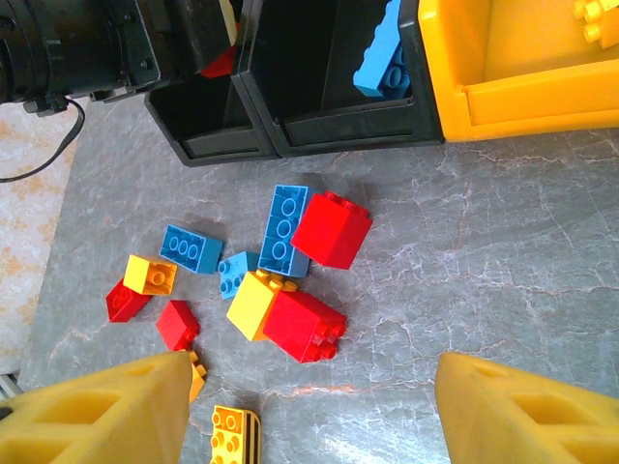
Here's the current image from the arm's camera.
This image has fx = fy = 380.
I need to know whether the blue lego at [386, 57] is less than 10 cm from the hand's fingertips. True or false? false
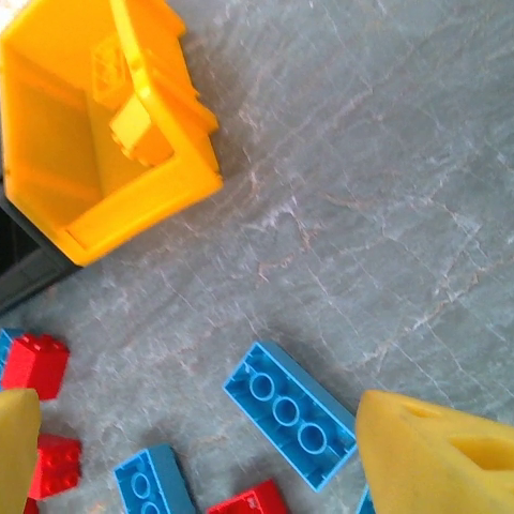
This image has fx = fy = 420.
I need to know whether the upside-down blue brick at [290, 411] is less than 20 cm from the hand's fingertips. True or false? true
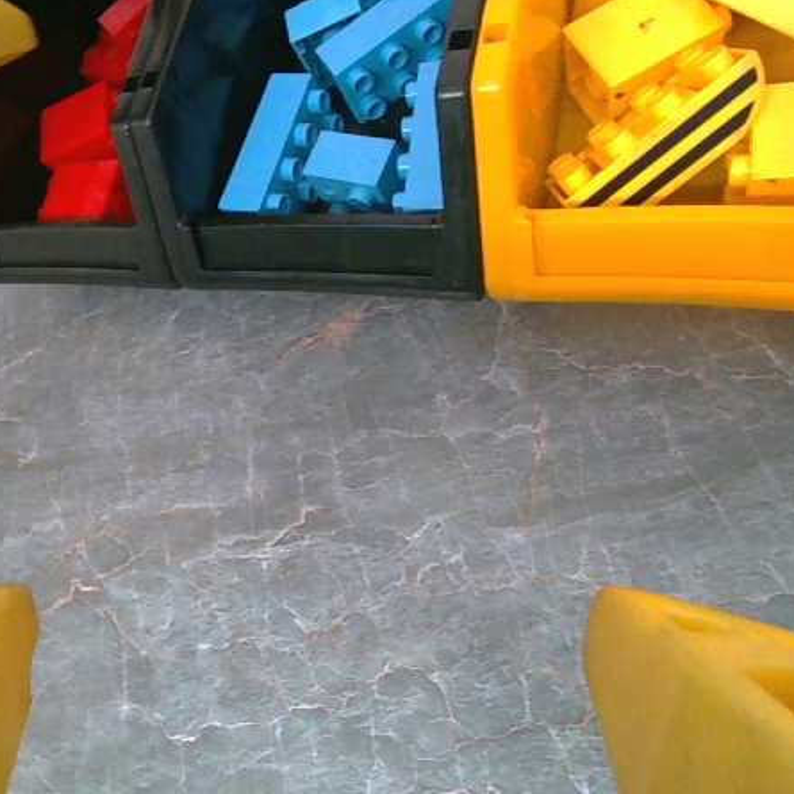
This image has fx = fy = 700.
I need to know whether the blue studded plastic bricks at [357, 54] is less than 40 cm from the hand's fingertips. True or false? true
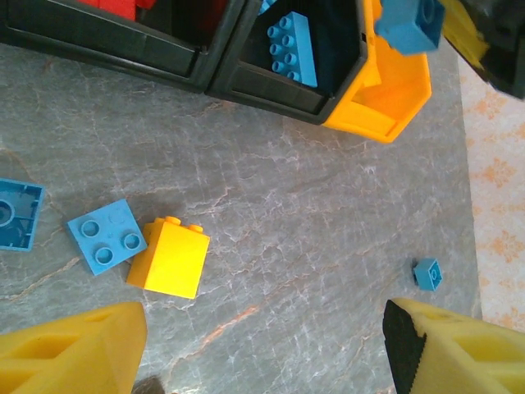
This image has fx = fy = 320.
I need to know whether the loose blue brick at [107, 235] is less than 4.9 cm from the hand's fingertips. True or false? false
